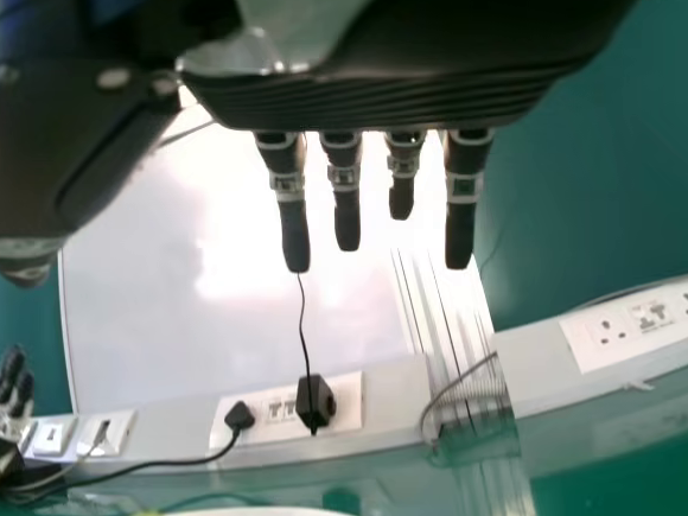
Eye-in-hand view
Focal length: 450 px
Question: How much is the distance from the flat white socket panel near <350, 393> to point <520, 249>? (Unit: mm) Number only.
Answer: 291

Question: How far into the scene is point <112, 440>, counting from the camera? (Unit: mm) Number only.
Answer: 618

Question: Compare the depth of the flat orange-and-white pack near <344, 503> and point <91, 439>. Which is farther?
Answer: not visible

